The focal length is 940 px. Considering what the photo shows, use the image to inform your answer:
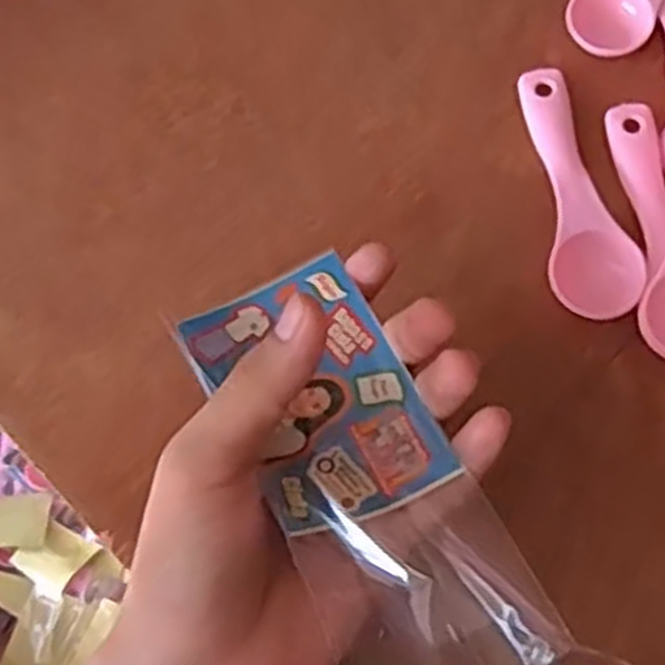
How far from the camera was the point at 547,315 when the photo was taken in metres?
0.37

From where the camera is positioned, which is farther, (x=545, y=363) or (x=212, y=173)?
(x=212, y=173)

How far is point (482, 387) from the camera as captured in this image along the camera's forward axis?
0.37m

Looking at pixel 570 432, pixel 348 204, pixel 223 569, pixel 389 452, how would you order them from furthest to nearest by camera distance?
1. pixel 348 204
2. pixel 570 432
3. pixel 389 452
4. pixel 223 569

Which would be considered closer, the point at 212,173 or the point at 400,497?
the point at 400,497

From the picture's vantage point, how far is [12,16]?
43.8cm

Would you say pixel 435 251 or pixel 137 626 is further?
pixel 435 251

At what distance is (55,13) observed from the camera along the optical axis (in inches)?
17.19

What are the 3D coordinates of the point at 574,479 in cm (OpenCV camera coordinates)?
(9.2, 5.6, 35.7)

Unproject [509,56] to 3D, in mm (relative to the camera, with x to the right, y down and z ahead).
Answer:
(79, -124, 412)

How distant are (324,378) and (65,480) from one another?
0.12 metres

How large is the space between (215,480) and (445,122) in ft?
0.68

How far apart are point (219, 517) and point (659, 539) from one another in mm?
175

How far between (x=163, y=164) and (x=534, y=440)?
7.69 inches

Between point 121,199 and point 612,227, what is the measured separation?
20.6 centimetres

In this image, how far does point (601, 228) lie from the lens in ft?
1.22

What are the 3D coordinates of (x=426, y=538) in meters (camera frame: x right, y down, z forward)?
(0.028, 0.060, 0.282)

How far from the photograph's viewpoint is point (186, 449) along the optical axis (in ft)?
0.89

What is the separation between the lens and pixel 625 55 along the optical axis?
399 millimetres

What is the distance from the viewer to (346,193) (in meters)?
0.40

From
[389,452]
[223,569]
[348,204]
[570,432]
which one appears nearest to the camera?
[223,569]

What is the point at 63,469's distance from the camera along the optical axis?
1.227 feet

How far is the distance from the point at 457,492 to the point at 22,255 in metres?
0.22
